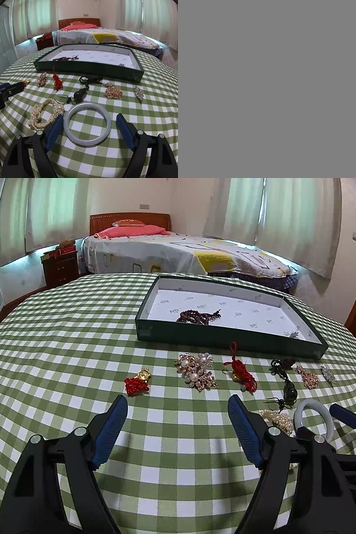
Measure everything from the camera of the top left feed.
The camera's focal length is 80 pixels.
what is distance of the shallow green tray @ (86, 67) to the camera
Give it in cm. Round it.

20

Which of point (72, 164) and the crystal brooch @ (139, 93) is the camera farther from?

crystal brooch @ (139, 93)

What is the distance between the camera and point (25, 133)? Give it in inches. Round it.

4

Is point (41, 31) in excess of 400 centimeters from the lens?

no

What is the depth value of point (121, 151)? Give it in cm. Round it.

8

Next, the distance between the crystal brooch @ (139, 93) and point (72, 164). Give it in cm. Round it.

17

